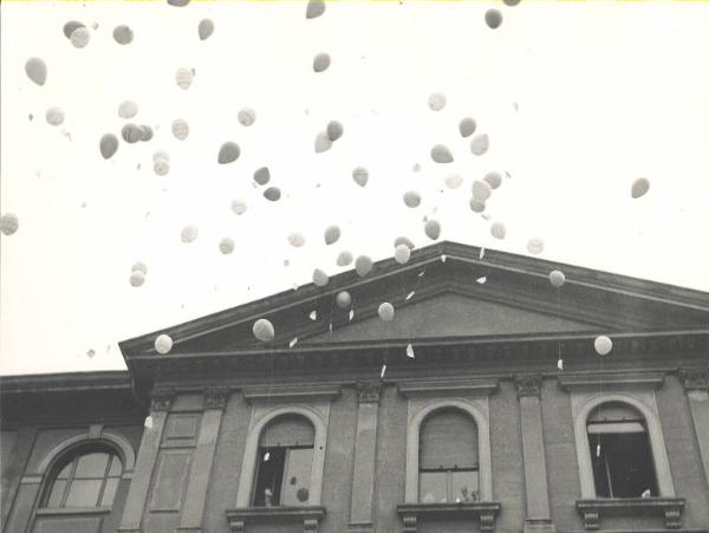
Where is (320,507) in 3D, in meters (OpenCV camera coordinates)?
(-0.58, 4.17, 16.19)

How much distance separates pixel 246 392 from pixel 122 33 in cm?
796

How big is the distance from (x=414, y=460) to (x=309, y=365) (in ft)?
9.81

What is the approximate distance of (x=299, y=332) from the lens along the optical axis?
19.0 m

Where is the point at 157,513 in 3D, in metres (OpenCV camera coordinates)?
(-3.51, 4.40, 16.67)

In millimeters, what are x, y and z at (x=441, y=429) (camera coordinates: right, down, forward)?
(1606, 3015, 17281)

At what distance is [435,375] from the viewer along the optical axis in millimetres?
17906

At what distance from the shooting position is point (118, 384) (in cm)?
1922

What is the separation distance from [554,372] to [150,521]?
7838 mm

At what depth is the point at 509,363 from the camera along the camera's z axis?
58.4ft

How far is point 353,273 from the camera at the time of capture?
63.3 feet

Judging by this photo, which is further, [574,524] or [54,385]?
[54,385]

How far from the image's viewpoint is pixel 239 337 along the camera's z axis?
18812mm

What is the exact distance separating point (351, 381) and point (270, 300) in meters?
2.48

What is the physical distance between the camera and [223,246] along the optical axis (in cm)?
1479

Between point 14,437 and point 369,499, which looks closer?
point 369,499

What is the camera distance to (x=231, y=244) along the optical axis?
48.6 ft

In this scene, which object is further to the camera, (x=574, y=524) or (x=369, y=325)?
(x=369, y=325)

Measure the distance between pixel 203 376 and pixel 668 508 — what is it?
29.3 ft

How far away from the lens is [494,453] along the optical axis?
16594 mm

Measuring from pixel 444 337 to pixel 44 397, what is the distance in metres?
8.42
